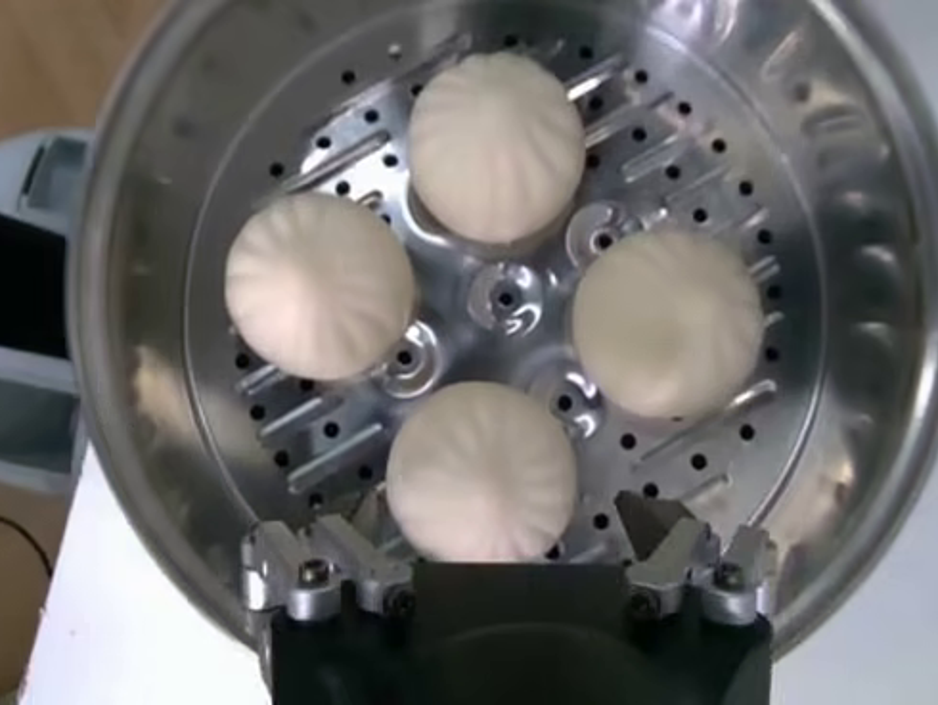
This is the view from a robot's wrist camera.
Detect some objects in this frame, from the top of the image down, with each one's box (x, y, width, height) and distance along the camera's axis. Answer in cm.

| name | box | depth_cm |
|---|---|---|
| white steamed bun | [410, 54, 174, 191] | 24.0 |
| white steamed bun | [226, 193, 189, 186] | 23.2 |
| white steamed bun | [572, 230, 192, 188] | 23.3 |
| white steamed bun | [387, 383, 189, 178] | 22.3 |

